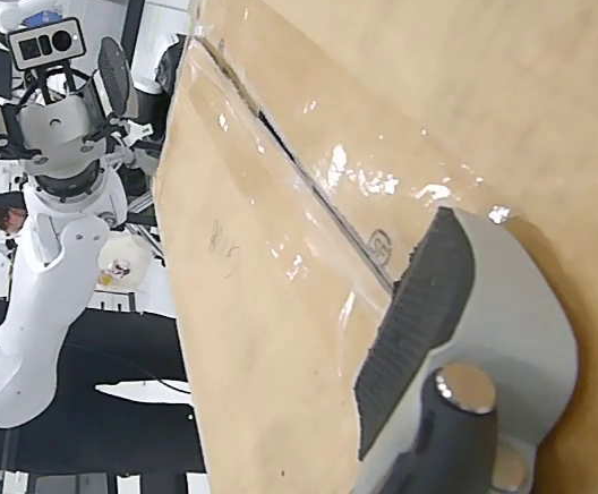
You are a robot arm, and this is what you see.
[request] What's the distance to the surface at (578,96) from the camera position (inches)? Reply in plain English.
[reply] The camera sees the surface at (578,96) at a depth of 3.6 in.
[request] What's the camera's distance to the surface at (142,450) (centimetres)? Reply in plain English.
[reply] The range from the camera to the surface at (142,450) is 101.6 cm.
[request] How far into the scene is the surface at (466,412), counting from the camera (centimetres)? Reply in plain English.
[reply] The estimated depth of the surface at (466,412) from the camera is 8.0 cm.
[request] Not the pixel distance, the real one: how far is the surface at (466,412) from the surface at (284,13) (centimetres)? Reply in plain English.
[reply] The straight-line distance between the surface at (466,412) and the surface at (284,13) is 15.8 cm.
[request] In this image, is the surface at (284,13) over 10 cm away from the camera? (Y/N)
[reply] Y
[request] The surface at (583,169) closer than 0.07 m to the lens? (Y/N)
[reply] N
